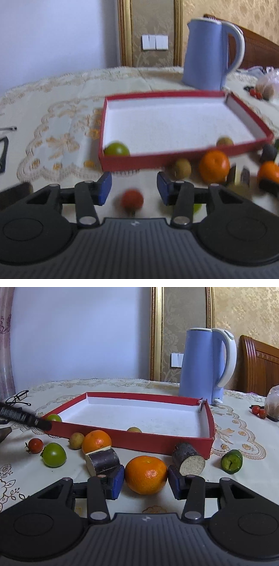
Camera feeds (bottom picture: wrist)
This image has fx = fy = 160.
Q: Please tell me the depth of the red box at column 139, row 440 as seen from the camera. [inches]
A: Its depth is about 8.9 inches.
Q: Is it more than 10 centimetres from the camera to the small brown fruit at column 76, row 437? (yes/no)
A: Yes.
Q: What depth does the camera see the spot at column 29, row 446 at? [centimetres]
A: It's 22.0 centimetres away.
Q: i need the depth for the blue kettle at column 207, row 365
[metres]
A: 0.402 metres or so.
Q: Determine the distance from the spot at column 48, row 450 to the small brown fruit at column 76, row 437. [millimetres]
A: About 54 millimetres apart.
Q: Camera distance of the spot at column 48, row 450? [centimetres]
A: Looks like 19.3 centimetres.
